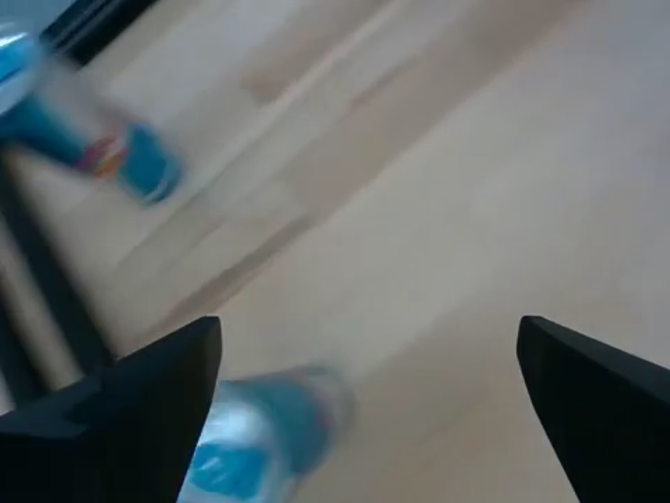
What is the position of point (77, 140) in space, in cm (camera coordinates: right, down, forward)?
(-13.1, -5.7, 22.6)

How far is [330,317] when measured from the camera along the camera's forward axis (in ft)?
0.93

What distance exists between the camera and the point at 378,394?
10.59 inches

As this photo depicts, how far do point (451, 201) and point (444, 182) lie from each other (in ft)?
0.04

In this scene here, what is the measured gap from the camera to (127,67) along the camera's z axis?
356 mm

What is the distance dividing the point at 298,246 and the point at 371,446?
0.13 m

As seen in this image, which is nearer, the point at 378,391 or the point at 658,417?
the point at 658,417

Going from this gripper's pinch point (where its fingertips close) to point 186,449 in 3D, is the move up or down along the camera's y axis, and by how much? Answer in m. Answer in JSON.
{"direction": "down", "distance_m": 0.019}

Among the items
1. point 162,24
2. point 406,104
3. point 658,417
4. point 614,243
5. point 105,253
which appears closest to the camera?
point 658,417

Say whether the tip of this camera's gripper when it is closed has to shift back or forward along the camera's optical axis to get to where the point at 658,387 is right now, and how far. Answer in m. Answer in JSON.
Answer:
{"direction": "back", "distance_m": 0.039}

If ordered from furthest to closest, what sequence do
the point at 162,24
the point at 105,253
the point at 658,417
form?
the point at 162,24, the point at 105,253, the point at 658,417

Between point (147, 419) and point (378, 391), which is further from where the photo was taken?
point (378, 391)

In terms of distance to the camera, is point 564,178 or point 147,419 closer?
point 147,419

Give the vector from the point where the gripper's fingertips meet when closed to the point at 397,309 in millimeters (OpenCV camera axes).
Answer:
(31, 15, 167)

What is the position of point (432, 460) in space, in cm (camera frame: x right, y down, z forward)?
(5.5, 11.9, 25.6)

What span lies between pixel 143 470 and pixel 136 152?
9.10 inches

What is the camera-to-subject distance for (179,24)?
35.3cm

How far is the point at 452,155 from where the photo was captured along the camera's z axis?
28.7 cm

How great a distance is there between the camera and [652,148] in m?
0.26

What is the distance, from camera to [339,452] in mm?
268

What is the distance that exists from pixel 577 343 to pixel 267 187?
0.25 meters

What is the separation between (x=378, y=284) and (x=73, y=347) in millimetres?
212

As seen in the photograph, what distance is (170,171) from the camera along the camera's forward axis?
30.7 centimetres

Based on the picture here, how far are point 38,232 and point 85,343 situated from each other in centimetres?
9.8

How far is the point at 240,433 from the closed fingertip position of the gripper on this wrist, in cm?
8.1

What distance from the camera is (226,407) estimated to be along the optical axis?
0.546ft

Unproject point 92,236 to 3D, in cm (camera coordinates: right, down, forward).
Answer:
(-18.2, -1.1, 33.3)
